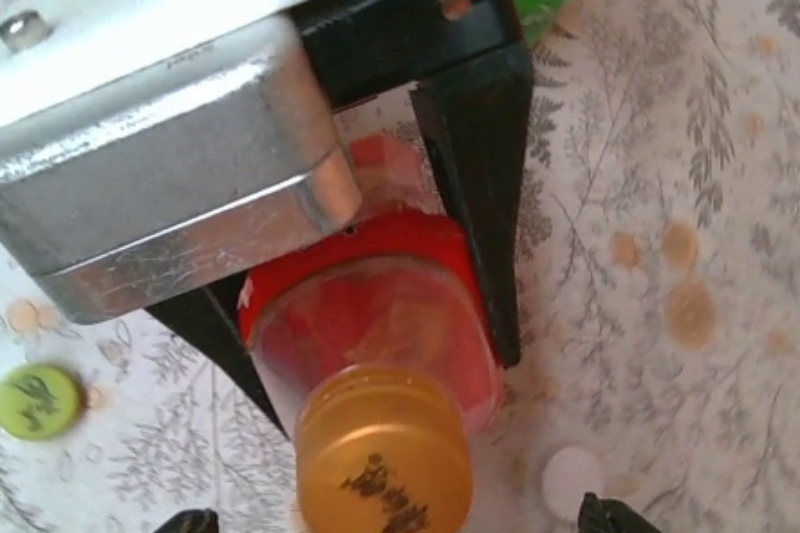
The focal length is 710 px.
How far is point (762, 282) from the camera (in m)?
0.425
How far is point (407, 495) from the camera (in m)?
0.116
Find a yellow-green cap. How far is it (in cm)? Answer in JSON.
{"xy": [40, 394], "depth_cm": 27.2}
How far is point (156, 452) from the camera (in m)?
0.292
